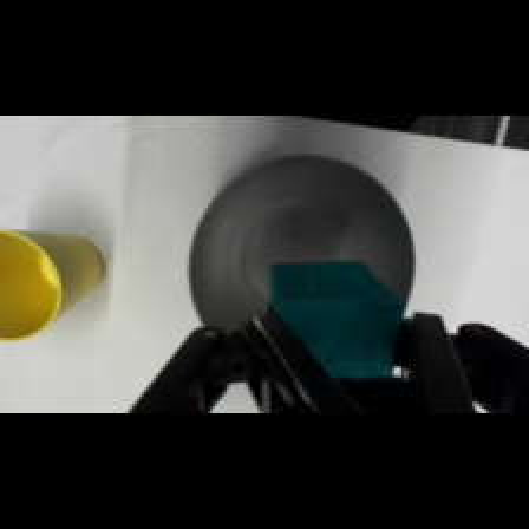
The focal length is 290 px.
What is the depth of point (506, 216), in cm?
28.2
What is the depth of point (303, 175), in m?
0.237
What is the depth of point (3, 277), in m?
0.232
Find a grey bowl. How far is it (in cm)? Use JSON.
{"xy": [301, 209], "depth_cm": 26.6}
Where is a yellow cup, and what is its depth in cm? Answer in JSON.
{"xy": [43, 277], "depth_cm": 26.6}
